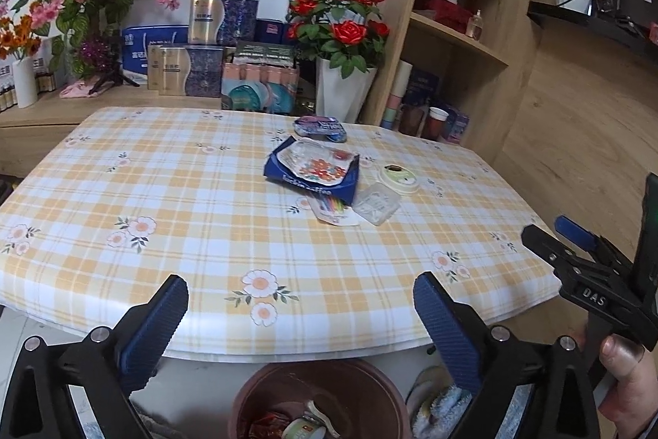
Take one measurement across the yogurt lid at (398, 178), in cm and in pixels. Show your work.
True span ≈ 8.1 cm
Edges: (381, 168), (417, 190)
Span in pixels = √((417 - 381)² + (190 - 168)²) = 42 px
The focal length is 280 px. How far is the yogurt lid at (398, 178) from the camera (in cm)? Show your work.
Distance from the camera = focal length · true span / span in pixels = 280 · 8.1 / 42 = 54.0 cm
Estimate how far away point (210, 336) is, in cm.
24.2
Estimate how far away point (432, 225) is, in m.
0.440
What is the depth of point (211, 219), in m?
0.362
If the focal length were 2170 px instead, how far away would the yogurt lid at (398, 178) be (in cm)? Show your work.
Distance from the camera = focal length · true span / span in pixels = 2170 · 8.1 / 42 = 418.5 cm
